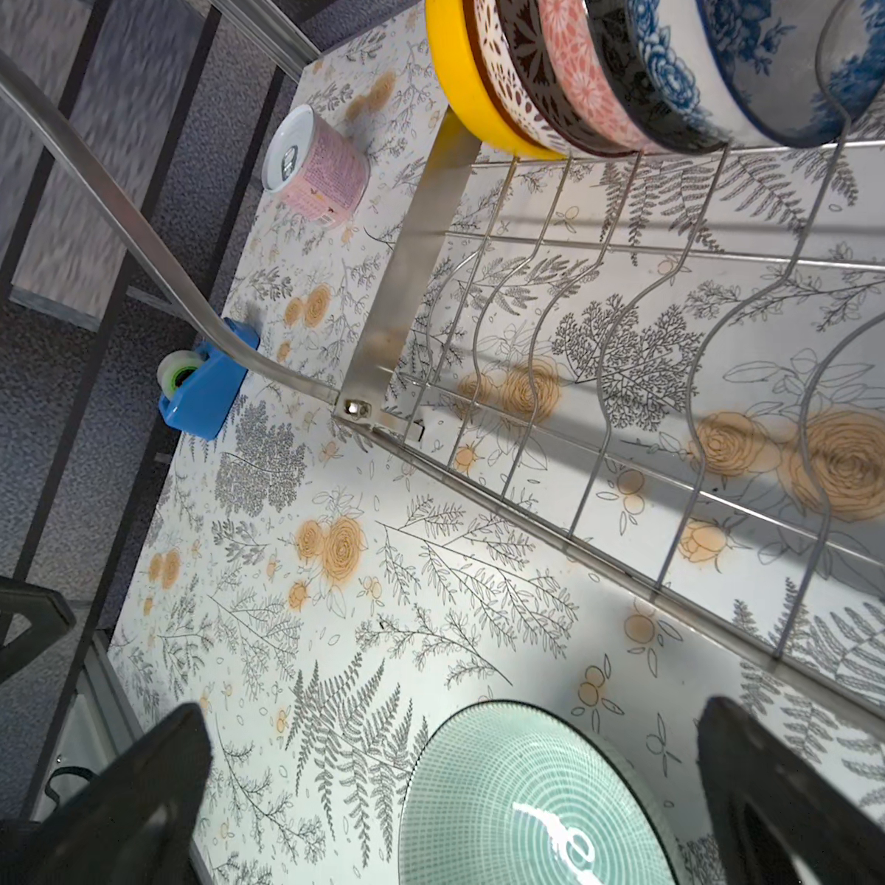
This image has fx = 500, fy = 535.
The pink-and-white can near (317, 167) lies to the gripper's left.
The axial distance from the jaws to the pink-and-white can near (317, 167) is 40.8 centimeters.
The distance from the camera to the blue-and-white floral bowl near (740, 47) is 20.2 centimeters.
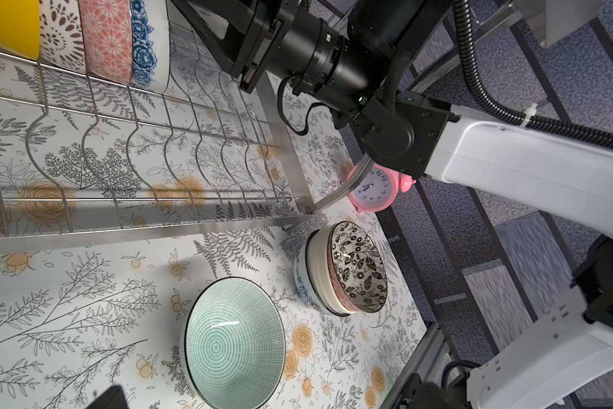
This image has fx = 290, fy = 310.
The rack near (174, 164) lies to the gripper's left.
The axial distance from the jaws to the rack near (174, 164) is 29.8 centimeters.
